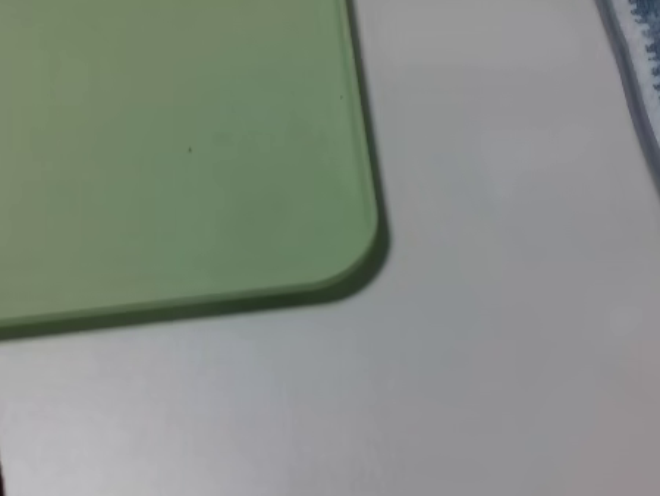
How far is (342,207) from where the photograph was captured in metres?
0.430

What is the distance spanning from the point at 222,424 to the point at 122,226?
11.5cm

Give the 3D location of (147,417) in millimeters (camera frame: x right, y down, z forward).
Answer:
(-79, 73, 387)

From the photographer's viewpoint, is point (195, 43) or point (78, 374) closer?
point (78, 374)

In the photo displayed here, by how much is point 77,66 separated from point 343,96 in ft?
0.495

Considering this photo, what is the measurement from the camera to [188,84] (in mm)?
479

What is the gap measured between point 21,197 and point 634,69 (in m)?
0.316

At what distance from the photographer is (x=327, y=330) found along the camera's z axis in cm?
40.0

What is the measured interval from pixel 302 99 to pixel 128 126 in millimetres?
93

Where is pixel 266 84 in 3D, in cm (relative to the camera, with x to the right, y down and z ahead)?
(-3.4, -8.7, 47.4)

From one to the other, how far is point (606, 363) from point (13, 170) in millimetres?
302

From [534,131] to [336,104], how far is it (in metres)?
0.101

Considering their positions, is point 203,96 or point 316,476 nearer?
point 316,476

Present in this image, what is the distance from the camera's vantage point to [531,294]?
40.1 centimetres

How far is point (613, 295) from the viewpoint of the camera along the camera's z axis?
398mm

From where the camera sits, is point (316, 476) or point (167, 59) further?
point (167, 59)

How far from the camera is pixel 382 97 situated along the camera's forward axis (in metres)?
0.464

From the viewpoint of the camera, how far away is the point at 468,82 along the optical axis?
46.4 cm

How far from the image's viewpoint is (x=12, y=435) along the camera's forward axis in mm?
388

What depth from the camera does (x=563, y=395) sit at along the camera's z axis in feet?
1.239

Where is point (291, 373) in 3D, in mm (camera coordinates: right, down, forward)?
(-17, 55, 392)
